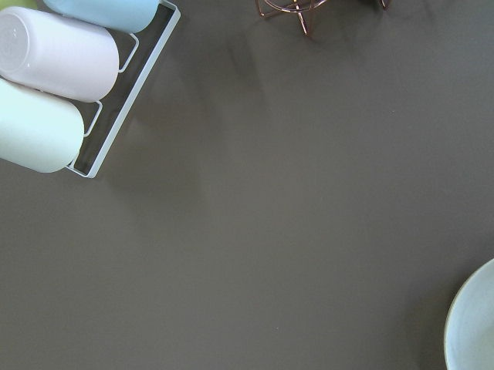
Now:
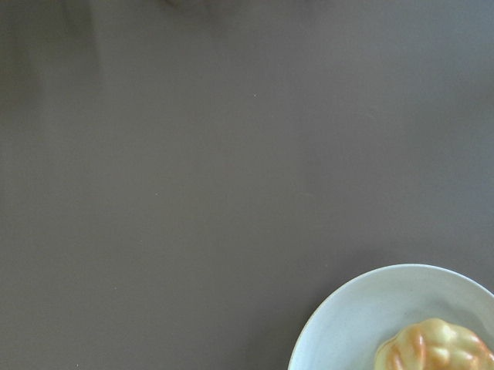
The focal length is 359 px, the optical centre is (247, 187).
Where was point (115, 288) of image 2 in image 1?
[297, 270]
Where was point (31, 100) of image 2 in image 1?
[217, 132]
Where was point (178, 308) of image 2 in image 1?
[347, 284]
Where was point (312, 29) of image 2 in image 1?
[438, 47]
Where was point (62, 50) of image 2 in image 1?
[235, 90]
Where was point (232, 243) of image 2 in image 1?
[385, 232]
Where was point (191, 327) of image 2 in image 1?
[358, 298]
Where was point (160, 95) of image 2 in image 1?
[315, 118]
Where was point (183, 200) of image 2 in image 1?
[342, 201]
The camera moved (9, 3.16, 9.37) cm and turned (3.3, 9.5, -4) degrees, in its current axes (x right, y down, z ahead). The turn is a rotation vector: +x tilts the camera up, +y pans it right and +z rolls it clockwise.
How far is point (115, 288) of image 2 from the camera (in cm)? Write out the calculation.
Same point in image 1: (297, 270)
Lens distortion: small
Corrected for the turn = (297, 270) rotated by (-3.3, -9.5, 4) degrees = (231, 293)
Parallax in x = 231 - 115 = 116 px
Pixels from centre = 231 - 247 = -16 px
Depth = (focal length × move right - pixels from centre × move ahead) / parallax = (359 × 9 - (-16) × 9.37) / 116 = (3231 - (-149.92)) / 116 = 3380.92 / 116 = 29.1 cm
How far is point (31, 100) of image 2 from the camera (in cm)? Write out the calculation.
Same point in image 1: (217, 132)
Lens distortion: small
Corrected for the turn = (217, 132) rotated by (-3.3, -9.5, 4) degrees = (159, 148)
Parallax in x = 159 - 31 = 128 px
Pixels from centre = 159 - 247 = -88 px
Depth = (focal length × move right - pixels from centre × move ahead) / parallax = (359 × 9 - (-88) × 9.37) / 128 = (3231 - (-824.56)) / 128 = 4055.56 / 128 = 31.7 cm
